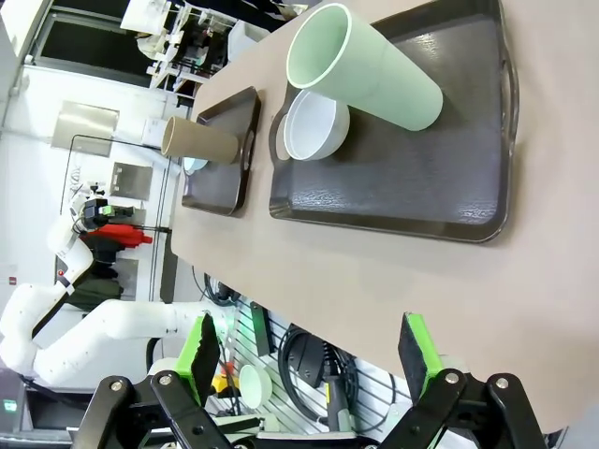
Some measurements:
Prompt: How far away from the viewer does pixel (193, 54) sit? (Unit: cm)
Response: About 274.9cm

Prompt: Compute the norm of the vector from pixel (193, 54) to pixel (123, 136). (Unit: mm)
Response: About 1557mm

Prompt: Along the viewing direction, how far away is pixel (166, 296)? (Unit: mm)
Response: About 4077mm

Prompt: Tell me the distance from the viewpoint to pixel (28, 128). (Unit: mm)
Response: About 2903mm

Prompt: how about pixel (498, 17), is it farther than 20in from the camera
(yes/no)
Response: No

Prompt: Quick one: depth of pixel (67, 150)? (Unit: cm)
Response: About 325.2cm

